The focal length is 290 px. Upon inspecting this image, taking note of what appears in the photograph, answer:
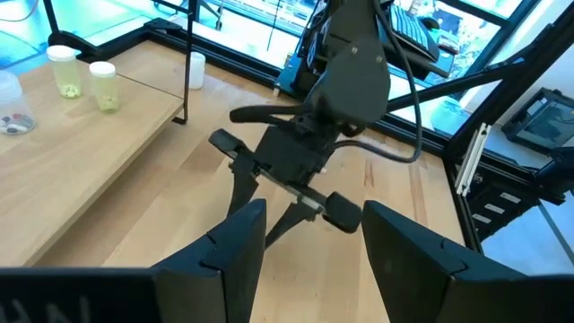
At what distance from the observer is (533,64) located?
19.79 inches

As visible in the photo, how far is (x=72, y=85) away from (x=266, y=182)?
0.290 m

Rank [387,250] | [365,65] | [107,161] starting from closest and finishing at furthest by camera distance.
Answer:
[387,250] → [365,65] → [107,161]

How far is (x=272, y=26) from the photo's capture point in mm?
2789

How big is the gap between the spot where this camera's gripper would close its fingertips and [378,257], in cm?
2.8

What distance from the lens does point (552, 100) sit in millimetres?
2825

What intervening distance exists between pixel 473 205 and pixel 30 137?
0.858 metres

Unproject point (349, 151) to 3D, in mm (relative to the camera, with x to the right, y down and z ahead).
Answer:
(117, -26, 570)

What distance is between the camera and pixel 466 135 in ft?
2.005

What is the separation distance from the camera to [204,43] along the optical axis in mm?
677

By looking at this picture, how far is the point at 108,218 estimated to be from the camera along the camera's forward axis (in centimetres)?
33.3

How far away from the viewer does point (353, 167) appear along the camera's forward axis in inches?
21.24

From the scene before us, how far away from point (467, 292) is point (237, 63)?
0.681 metres

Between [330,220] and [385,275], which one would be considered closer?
[385,275]

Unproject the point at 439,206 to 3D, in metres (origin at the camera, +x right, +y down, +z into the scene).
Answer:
(0.277, 0.079, 0.536)

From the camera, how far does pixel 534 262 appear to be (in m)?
1.778

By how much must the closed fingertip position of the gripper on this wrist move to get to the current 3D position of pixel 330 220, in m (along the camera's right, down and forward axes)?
(0.031, 0.038, 0.186)

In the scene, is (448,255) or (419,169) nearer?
(448,255)

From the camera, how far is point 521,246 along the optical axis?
73.13 inches

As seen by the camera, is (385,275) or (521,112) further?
(521,112)

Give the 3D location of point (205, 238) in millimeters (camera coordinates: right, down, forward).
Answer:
(-21, 19, 73)

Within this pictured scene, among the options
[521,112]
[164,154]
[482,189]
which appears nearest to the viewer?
[164,154]

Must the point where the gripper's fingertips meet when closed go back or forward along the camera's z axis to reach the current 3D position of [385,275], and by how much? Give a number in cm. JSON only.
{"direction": "back", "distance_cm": 2.2}

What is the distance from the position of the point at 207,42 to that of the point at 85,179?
0.479 metres

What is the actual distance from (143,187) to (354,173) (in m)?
0.344

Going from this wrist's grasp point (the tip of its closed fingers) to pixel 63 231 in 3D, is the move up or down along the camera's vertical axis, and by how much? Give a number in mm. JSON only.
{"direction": "down", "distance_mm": 45}

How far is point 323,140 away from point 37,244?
271 millimetres
